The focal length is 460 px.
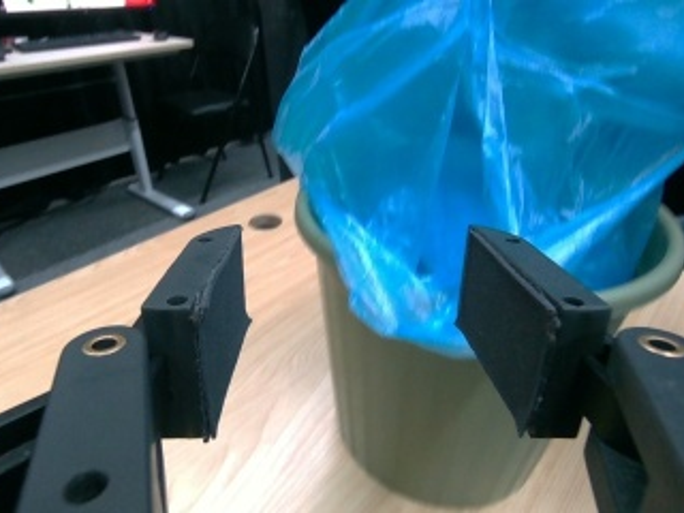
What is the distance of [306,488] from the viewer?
0.332m

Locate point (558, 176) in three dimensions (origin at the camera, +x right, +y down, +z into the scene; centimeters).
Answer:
(9.0, -3.3, 19.6)

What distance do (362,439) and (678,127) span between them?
25.3 cm

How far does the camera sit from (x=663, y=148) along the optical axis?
0.194 m

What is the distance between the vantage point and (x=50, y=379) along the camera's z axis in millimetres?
409

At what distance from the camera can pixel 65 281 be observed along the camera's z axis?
54.0 cm

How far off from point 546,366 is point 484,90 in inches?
5.35

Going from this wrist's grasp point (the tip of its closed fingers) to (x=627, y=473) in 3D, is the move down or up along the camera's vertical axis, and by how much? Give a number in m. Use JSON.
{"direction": "down", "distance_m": 0.024}

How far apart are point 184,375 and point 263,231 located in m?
0.585

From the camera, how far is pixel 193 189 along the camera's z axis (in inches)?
90.22

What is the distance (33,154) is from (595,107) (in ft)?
6.986

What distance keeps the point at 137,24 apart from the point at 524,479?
2418mm

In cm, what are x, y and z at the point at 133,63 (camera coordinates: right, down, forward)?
(-99.0, -91.9, 213.1)

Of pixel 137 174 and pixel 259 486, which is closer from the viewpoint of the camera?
pixel 259 486

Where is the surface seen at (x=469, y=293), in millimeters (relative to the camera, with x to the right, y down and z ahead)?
(29, 9, 109)

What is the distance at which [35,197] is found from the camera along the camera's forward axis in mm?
2030

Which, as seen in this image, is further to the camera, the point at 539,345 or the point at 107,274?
the point at 107,274

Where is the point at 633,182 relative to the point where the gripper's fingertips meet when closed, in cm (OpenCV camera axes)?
(11.7, -3.7, 8.5)

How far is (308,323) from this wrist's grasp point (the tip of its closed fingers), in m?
0.381

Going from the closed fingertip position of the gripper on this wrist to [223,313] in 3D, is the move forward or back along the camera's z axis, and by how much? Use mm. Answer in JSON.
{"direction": "back", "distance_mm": 24}

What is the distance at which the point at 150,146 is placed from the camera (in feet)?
7.639

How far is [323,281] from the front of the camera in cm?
27.8

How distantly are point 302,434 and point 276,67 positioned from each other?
5.363 ft

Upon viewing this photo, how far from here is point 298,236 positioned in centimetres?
64.1

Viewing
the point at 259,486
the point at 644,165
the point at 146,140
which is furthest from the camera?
the point at 146,140

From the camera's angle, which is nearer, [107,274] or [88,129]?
[107,274]

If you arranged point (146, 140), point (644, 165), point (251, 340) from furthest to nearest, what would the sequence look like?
point (146, 140) → point (251, 340) → point (644, 165)
